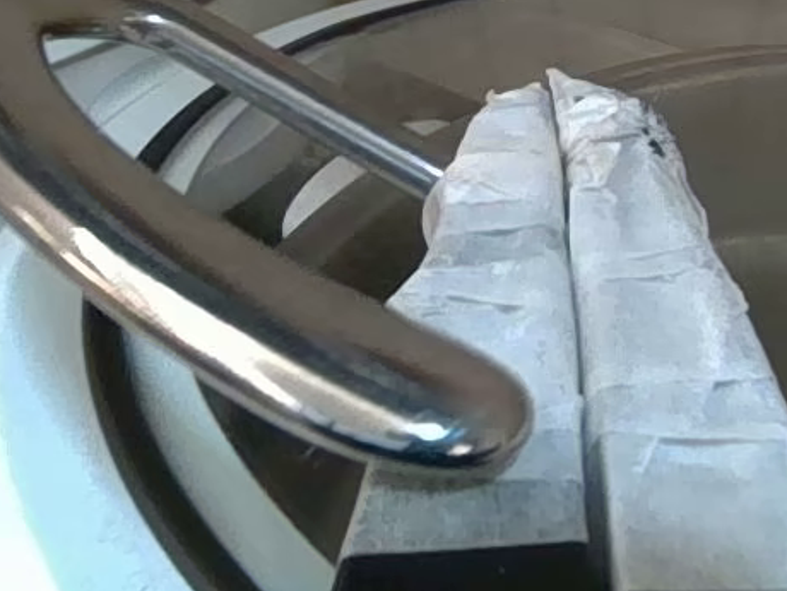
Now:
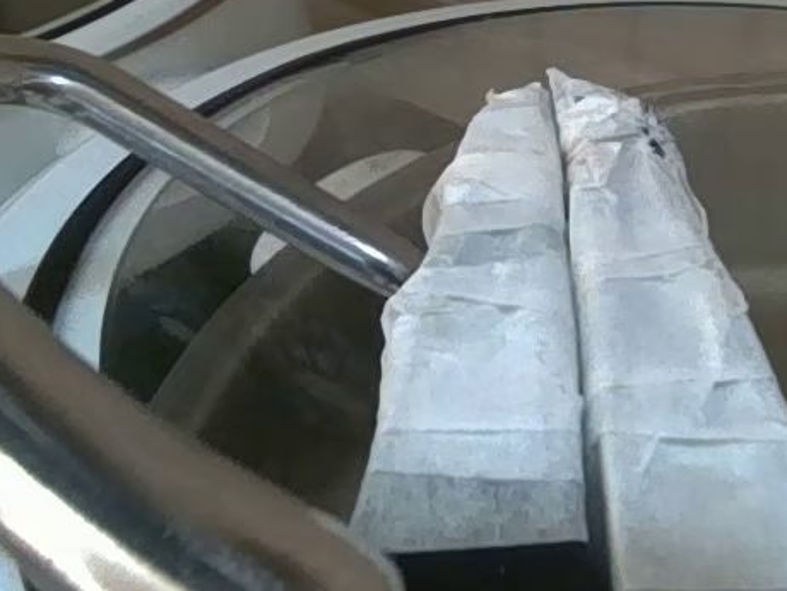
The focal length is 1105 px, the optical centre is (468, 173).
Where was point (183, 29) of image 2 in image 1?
[209, 5]
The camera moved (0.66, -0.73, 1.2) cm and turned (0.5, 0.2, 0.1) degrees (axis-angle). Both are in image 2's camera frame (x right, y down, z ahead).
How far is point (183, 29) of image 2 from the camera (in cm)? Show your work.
Match in image 1: (209, 5)
Lens distortion: small
Corrected for the turn = (209, 5) rotated by (-0.5, -0.2, -0.1) degrees = (205, 15)
Shift in x = 205 - 183 = 22 px
Pixels from centre = 205 - 468 = -263 px
Depth = (focal length · move right - pixels from centre · move ahead) / shift = (1105 · 0.66 - (-263) · 1.2) / 22 = (729.3 - (-315.6)) / 22 = 1044.9 / 22 = 47.5 cm
